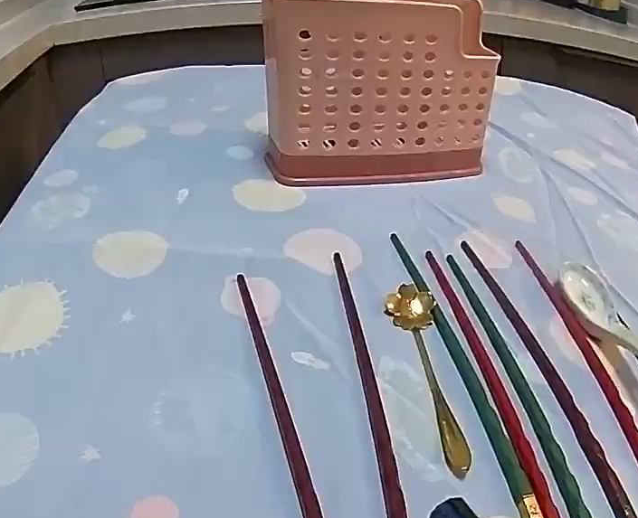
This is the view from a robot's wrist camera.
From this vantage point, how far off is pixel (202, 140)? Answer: Its depth is about 19.3 inches.
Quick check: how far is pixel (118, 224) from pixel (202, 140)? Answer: About 5.9 inches, straight-line.
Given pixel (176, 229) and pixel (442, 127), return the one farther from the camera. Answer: That's pixel (442, 127).
